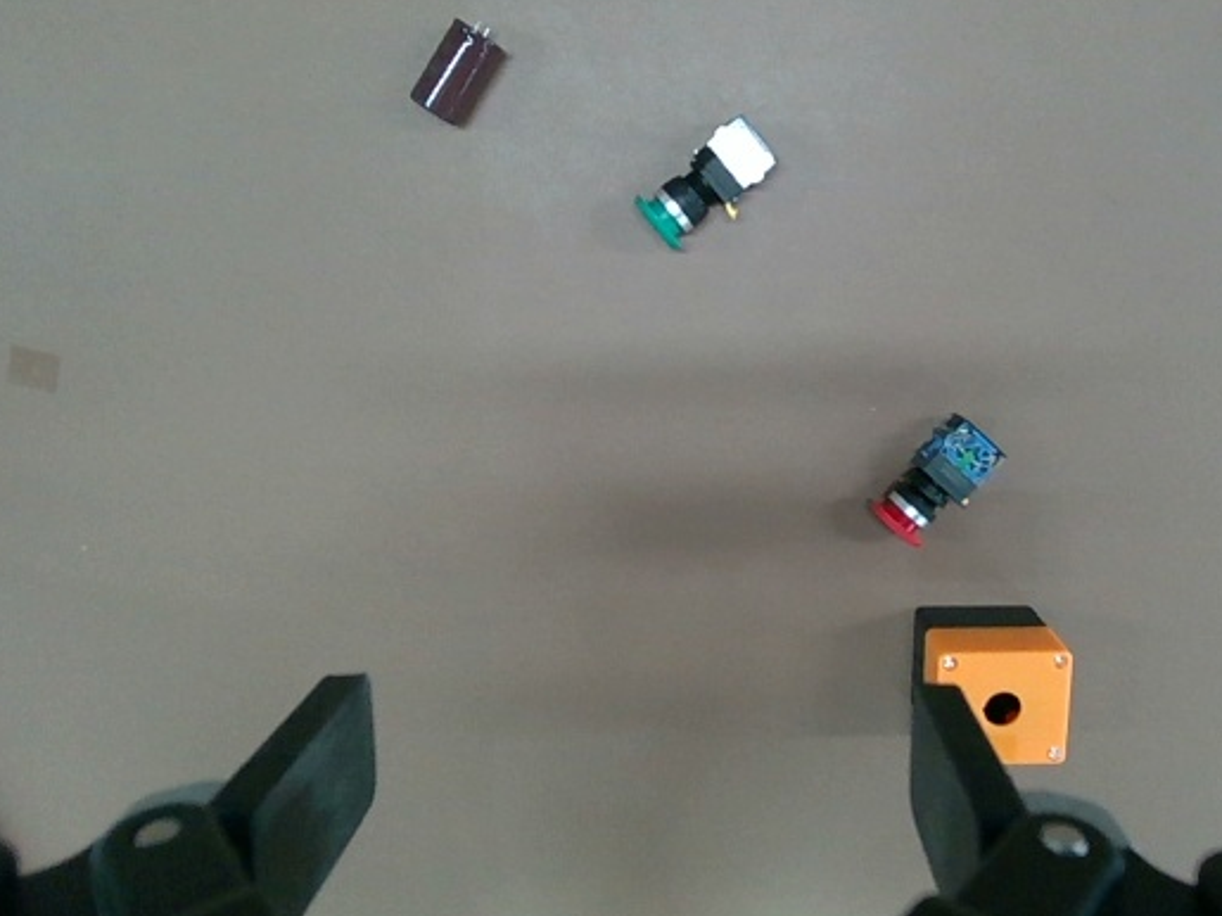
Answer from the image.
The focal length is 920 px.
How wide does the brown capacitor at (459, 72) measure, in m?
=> roughly 0.032m
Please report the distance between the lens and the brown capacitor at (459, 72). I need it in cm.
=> roughly 50.1cm
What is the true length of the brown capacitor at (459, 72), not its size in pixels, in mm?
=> roughly 53mm
